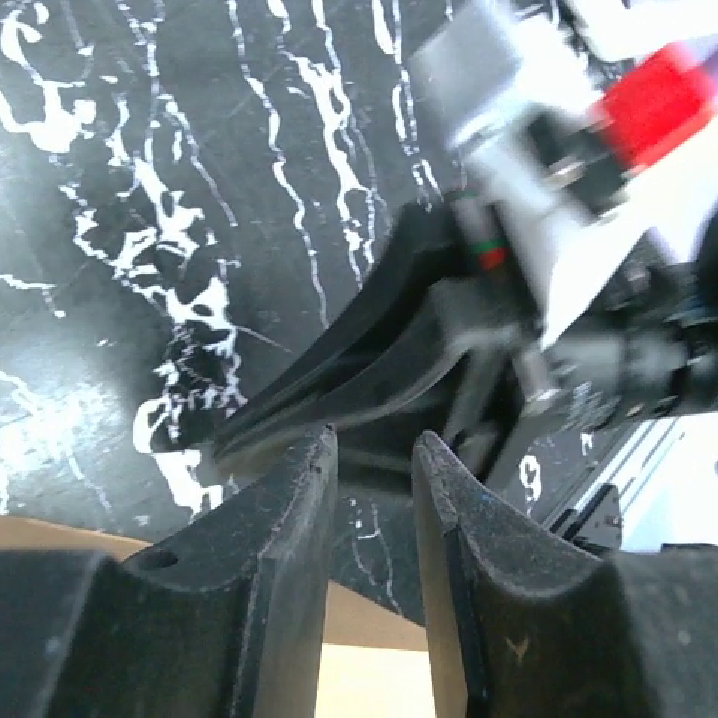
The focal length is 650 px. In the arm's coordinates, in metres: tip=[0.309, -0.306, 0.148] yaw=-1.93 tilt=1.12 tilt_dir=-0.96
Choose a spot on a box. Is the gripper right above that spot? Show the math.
Box: at (373, 669)
Going straight down, the gripper lands at: (103, 402)
Error right in the image ≈ 0.041 m
Error up in the image ≈ -0.082 m
Image right, in the arm's axes = (cos(yaw), sin(yaw)) = (cos(-1.93), sin(-1.93)) = (-0.352, -0.936)
Image up, in the arm's axes = (-sin(yaw), cos(yaw)) = (0.936, -0.352)
Move = error right × image right + error up × image up = 0.041 × (-0.352, -0.936) + (-0.082) × (0.936, -0.352) = (-0.091, -0.010) m
Target = tip + move = (0.309, -0.306) + (-0.091, -0.010) = (0.218, -0.316) m
Length of the move = √((-0.091)² + (-0.010)²) = 0.092 m
Lined up (within 0.02 m)? 0.092 ≥ 0.02, so no
